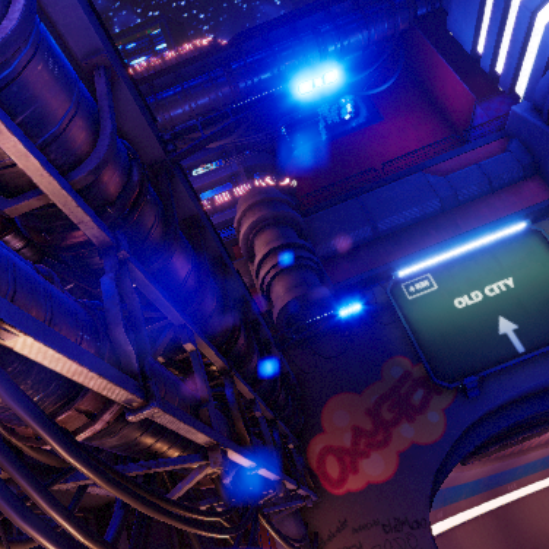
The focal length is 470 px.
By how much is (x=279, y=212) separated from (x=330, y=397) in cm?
879

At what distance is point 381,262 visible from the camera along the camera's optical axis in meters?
25.6

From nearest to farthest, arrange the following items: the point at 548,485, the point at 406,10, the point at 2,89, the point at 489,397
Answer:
1. the point at 2,89
2. the point at 489,397
3. the point at 406,10
4. the point at 548,485

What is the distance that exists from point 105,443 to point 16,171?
3.41 metres

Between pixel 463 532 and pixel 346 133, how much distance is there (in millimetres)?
34826

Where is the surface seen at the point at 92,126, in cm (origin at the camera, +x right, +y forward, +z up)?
(-215, 569, 174)

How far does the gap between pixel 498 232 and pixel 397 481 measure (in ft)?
38.9

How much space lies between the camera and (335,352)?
2143 centimetres

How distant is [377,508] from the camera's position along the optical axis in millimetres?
17866

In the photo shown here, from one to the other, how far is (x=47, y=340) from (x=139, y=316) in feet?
8.02

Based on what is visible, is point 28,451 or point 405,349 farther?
point 405,349

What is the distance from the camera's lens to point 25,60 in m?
4.70

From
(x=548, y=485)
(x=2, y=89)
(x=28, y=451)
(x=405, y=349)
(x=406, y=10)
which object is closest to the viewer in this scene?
(x=2, y=89)

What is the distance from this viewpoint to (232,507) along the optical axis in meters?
8.34

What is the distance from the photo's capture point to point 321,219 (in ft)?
88.8

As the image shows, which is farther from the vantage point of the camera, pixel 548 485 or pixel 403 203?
pixel 548 485

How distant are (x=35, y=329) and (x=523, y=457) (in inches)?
2021

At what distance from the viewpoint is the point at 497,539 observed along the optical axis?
127 feet

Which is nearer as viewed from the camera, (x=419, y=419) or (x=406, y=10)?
(x=419, y=419)

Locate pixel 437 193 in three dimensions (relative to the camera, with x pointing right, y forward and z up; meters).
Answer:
(9.09, 26.29, 4.44)

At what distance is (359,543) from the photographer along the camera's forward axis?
17.4 metres

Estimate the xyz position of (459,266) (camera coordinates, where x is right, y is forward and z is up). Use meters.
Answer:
(8.57, 21.61, 0.32)

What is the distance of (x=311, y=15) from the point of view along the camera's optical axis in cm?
4062
